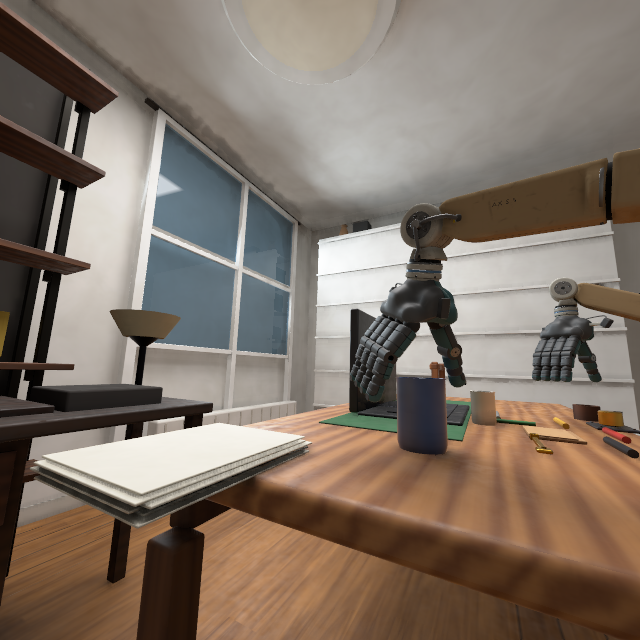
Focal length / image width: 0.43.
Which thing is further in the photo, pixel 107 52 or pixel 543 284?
pixel 543 284

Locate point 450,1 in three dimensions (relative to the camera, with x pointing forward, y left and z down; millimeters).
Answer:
(1711, -754, -1840)

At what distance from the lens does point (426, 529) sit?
289 mm

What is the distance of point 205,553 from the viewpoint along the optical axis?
141.4 cm

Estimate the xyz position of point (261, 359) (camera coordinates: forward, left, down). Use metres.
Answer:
(3.426, 0.677, 0.457)

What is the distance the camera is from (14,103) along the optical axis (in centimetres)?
145.7

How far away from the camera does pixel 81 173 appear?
4.370ft

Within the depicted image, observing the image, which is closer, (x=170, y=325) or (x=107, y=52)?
(x=170, y=325)

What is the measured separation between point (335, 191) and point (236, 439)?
11.649 ft

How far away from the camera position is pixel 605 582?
0.740ft

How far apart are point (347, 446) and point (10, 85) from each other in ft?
7.446

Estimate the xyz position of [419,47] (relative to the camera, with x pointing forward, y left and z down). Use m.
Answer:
(1.959, -0.658, -1.802)

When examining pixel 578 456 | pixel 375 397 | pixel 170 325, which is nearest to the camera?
pixel 375 397

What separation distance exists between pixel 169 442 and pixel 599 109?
11.966 feet

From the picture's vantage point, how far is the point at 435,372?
1.836 metres

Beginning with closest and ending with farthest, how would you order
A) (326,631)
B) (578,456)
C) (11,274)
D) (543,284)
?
(578,456)
(326,631)
(11,274)
(543,284)

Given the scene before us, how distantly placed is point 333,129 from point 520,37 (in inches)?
54.65

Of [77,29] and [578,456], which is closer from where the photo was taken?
[578,456]

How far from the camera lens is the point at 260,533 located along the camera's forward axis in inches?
62.90

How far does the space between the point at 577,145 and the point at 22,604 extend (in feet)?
15.385

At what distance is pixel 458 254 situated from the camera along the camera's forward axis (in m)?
2.990

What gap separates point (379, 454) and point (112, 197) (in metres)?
2.492

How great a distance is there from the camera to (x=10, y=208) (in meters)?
1.425
